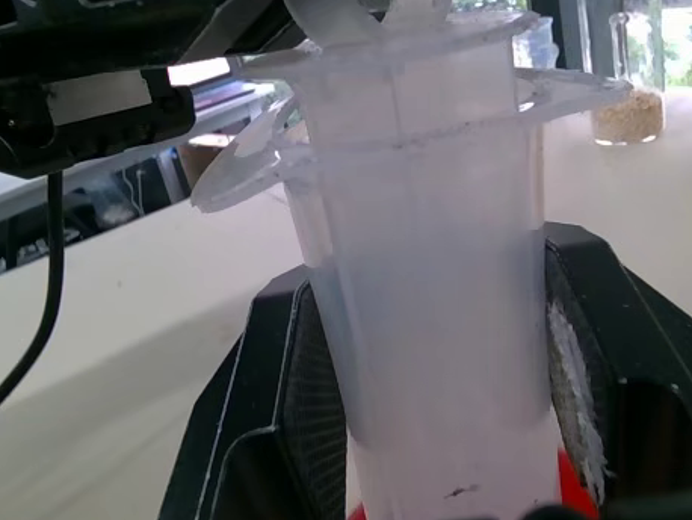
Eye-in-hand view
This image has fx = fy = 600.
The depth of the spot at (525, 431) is 9 centimeters.
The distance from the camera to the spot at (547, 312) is 8 centimeters.
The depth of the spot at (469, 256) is 7 centimeters.
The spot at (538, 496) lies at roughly 9 centimeters from the camera.
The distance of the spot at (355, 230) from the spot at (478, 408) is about 3 centimeters.
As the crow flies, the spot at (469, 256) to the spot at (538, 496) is 4 centimeters.
